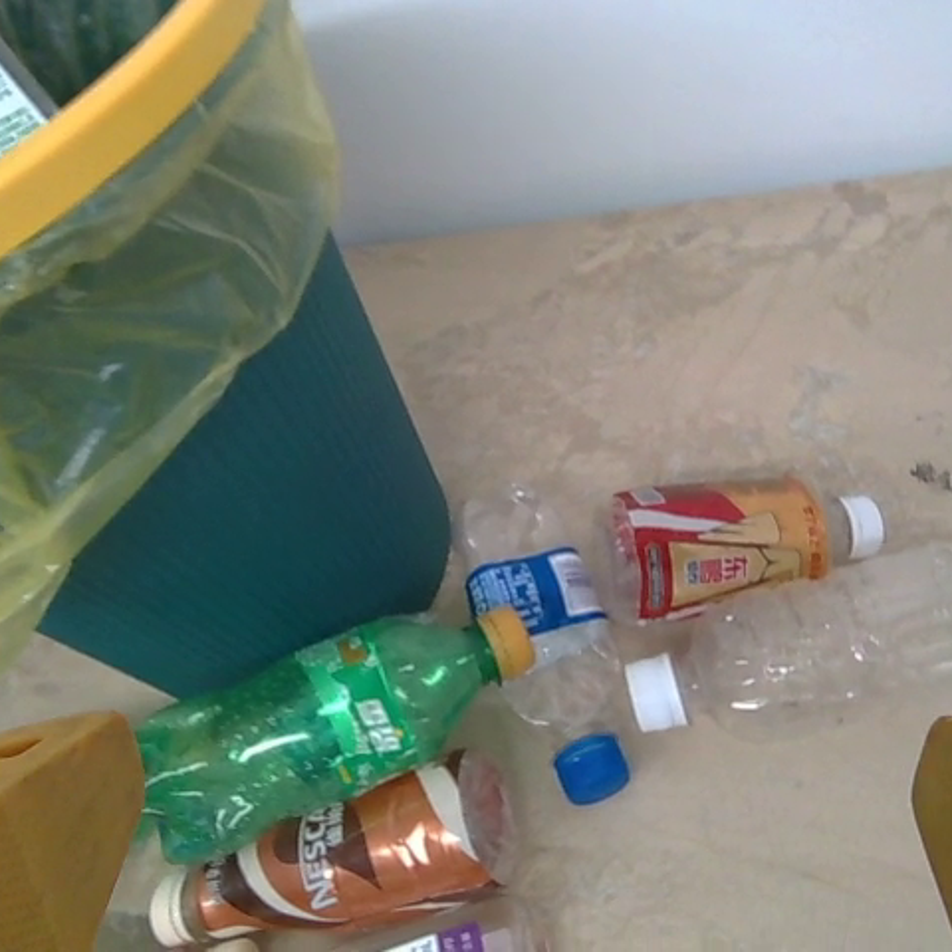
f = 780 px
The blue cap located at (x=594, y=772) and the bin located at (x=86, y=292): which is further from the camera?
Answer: Of the blue cap located at (x=594, y=772) and the bin located at (x=86, y=292), the more distant from the viewpoint is the blue cap.
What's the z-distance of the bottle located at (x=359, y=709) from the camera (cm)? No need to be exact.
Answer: The bottle located at (x=359, y=709) is at a depth of 30cm.
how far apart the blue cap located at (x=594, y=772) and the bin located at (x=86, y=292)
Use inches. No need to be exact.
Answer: The distance of the blue cap located at (x=594, y=772) from the bin located at (x=86, y=292) is about 10in.
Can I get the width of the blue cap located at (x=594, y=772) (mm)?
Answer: The real-world width of the blue cap located at (x=594, y=772) is close to 30mm.
